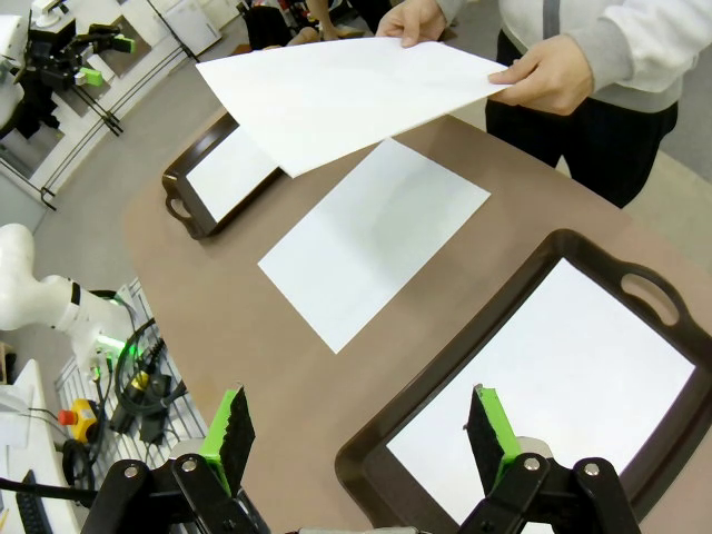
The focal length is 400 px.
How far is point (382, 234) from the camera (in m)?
0.552
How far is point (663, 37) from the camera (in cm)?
28.4
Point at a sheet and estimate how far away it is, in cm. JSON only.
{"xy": [389, 216], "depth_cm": 56.2}
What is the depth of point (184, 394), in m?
0.691
